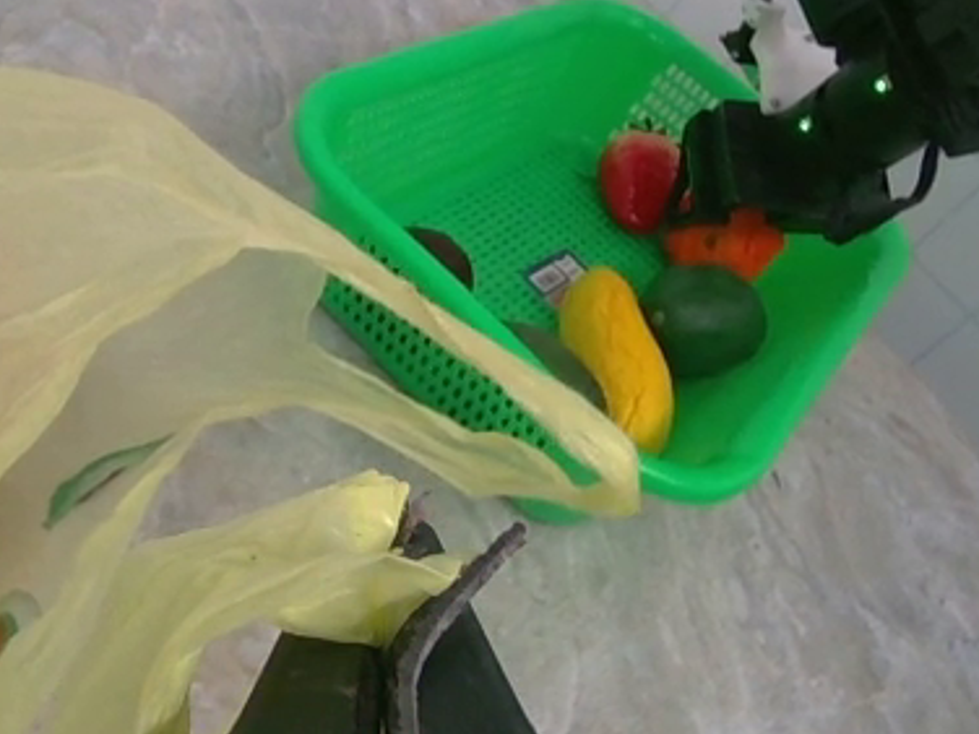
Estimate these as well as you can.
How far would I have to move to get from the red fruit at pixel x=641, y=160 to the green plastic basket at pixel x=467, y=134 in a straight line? Between the red fruit at pixel x=641, y=160 and the green plastic basket at pixel x=467, y=134, the distance is 12.3 centimeters.
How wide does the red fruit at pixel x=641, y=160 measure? To fit around the red fruit at pixel x=641, y=160, the fingers should spread 4.7 centimeters.
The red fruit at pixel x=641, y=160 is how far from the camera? The depth of the red fruit at pixel x=641, y=160 is 66.3 centimeters.
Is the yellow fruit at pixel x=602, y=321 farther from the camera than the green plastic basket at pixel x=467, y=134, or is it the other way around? Looking at the yellow fruit at pixel x=602, y=321 and the green plastic basket at pixel x=467, y=134, the one further back is the green plastic basket.
